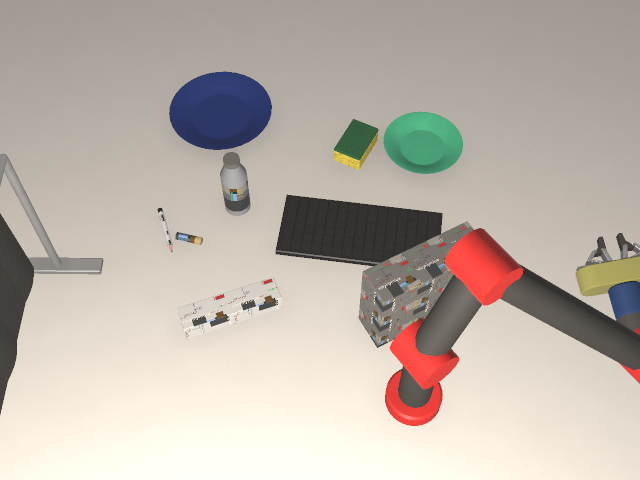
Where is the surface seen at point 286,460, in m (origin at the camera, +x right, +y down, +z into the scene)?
(-0.054, 0.356, 1.357)

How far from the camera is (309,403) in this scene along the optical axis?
4.623 feet

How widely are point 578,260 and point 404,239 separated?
0.325 m

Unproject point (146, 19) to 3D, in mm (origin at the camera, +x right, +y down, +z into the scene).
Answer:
(-391, -497, 1894)

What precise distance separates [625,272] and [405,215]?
16.21 inches

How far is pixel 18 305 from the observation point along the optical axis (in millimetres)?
1307

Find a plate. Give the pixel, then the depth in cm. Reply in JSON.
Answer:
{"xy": [423, 142], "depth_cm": 170.2}

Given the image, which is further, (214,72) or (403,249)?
(214,72)

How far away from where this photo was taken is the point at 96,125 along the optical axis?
173.0 centimetres

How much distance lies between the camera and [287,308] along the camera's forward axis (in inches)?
59.23

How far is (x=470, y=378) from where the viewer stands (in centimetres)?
143.3

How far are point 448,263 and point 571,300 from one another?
20.9 cm

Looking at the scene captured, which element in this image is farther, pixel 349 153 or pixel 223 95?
pixel 223 95

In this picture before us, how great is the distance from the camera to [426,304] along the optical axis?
1.418 m

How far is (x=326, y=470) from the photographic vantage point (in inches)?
53.10

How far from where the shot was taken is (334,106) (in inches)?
69.20

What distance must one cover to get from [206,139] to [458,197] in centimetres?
51.8

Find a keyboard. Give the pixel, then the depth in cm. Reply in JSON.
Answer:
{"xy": [351, 230], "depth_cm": 157.3}

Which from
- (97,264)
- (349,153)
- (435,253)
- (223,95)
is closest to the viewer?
(435,253)
